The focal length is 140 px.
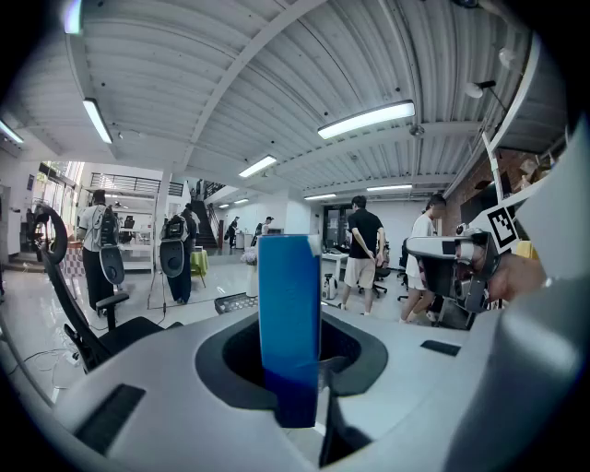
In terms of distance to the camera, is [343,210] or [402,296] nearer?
[402,296]

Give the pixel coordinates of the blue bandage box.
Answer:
(288, 318)

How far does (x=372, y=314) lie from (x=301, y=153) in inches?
128.94

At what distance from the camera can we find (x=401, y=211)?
430.8 centimetres

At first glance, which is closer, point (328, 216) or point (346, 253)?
point (346, 253)

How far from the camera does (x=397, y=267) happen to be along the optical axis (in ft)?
13.960

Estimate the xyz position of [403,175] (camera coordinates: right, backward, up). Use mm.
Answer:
(2994, -2951, 1621)

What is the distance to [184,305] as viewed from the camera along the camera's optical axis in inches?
62.10

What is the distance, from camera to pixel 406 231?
4182 mm

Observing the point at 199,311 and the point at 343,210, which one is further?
the point at 343,210

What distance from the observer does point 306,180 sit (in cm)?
419.3

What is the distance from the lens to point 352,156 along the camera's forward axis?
8.458 feet

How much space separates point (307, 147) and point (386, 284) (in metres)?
3.685

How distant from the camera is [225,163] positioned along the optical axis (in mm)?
3155

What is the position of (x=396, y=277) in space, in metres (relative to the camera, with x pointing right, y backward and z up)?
(3.228, -3.564, -1.256)

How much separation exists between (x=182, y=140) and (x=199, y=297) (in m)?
2.778

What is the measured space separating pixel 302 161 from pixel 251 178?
1.980 metres

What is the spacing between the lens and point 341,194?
4843 mm
